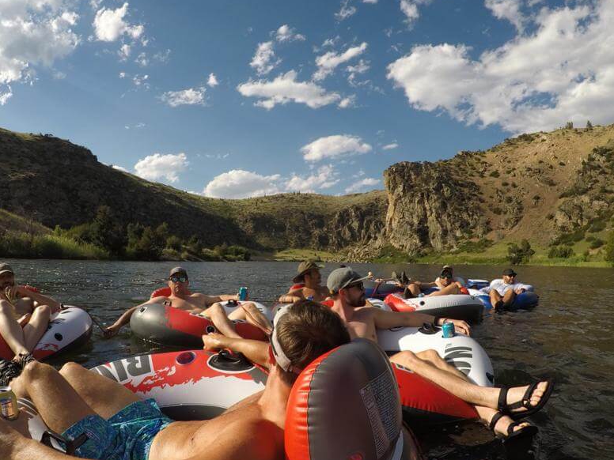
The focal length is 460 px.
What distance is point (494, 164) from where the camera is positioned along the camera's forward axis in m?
70.5

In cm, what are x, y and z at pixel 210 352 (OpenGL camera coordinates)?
(-98, -125, -461)

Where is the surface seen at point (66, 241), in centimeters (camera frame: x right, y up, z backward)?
(-1972, -98, -3750)

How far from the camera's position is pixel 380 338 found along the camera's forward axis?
580cm

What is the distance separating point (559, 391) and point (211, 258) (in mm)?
59907

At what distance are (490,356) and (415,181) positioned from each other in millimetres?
67554

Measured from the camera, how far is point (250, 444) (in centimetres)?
204

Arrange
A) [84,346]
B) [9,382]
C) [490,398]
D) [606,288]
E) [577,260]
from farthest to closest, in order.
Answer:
1. [577,260]
2. [606,288]
3. [84,346]
4. [490,398]
5. [9,382]

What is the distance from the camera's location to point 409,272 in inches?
1504

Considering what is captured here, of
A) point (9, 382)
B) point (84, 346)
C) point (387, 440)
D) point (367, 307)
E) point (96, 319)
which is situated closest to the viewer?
point (387, 440)

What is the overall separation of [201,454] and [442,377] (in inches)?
122

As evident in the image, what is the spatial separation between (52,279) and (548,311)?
1801 centimetres

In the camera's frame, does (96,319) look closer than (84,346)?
No

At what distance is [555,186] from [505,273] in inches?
2051

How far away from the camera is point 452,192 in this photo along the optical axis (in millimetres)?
64530

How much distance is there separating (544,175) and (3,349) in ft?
217

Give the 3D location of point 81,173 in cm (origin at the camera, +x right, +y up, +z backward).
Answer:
(-3348, 834, -6825)

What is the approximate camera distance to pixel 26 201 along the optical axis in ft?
179

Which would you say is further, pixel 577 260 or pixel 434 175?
pixel 434 175

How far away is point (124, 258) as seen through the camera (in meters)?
44.6

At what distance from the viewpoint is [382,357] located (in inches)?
94.6

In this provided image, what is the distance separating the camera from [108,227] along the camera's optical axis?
147 feet

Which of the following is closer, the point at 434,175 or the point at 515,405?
the point at 515,405
